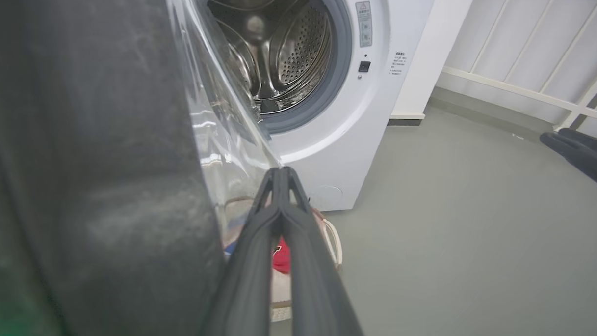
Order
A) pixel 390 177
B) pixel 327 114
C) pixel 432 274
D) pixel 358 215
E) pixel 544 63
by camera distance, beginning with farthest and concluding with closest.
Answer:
pixel 544 63 → pixel 390 177 → pixel 358 215 → pixel 432 274 → pixel 327 114

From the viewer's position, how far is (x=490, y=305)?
2.083ft

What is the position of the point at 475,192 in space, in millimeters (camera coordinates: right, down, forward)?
(717, 99, 983)

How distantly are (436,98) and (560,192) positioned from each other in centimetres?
88.3

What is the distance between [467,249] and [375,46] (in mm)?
687

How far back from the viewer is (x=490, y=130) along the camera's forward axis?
145.5cm

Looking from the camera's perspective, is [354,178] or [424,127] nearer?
[354,178]

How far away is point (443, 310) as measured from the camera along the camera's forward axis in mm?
612

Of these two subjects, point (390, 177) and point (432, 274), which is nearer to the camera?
point (432, 274)

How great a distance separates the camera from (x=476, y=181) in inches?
41.22

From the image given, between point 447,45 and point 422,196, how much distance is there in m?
0.766

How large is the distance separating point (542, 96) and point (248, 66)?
71.34 inches

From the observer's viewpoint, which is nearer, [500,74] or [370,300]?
[370,300]

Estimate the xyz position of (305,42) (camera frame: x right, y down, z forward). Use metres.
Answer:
(0.025, -0.443, 0.828)

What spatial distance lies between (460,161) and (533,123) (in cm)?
84.4

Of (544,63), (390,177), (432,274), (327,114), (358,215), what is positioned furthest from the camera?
(544,63)

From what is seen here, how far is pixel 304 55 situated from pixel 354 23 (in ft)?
1.448

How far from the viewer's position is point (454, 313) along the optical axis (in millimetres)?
611

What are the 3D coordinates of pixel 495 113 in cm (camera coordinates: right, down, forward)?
(130.1, -35.8, 157.3)

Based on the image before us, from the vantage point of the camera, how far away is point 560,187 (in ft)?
3.469

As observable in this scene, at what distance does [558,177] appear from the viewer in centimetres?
112.2

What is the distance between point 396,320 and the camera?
583 mm

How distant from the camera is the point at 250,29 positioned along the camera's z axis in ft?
2.459
